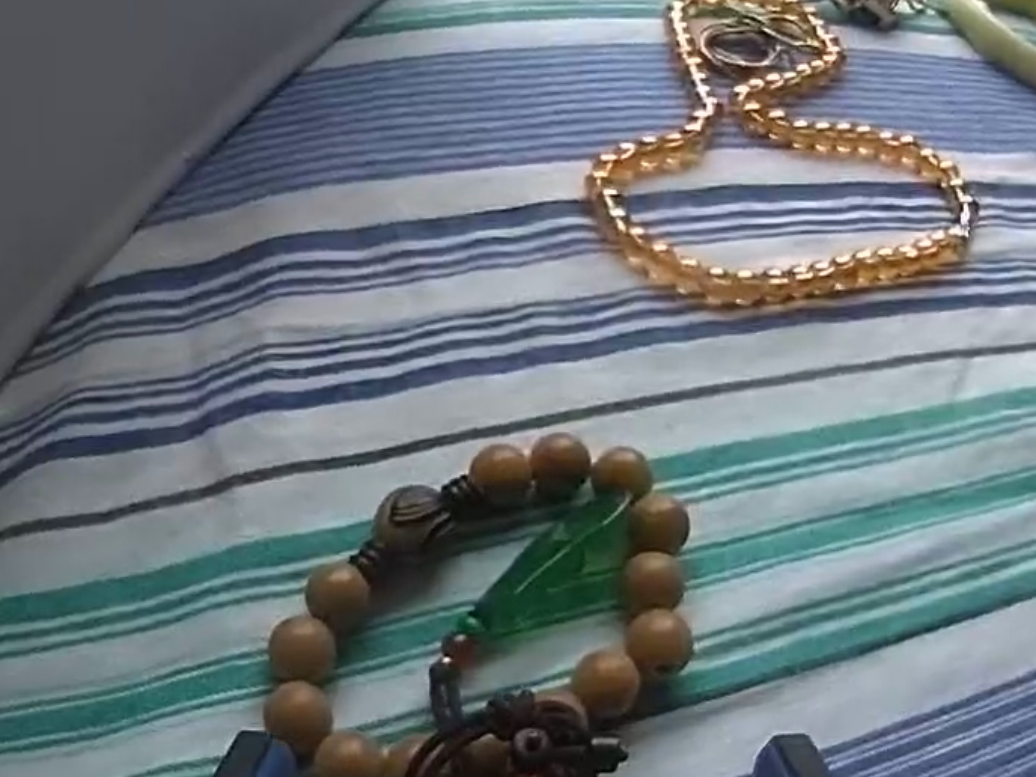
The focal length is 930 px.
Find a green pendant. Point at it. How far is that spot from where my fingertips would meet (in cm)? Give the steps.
Where the fingertips would meet: at (516, 756), depth ≈ 13.1 cm
Green pendant: at (563, 572), depth ≈ 16.3 cm
Forward = object depth - fingertip depth = 16.3 - 13.1 = 3.2 cm
Right of the fingertips ≈ 0.8 cm
Down from the fingertips ≈ -2.5 cm
Total distance = √(forward² + right² + down²) = √(3.2² + 0.8² + (-2.5)²) = 4.1 cm
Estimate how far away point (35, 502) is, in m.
0.162
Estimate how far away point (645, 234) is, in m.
0.202
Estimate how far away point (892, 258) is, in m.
0.211
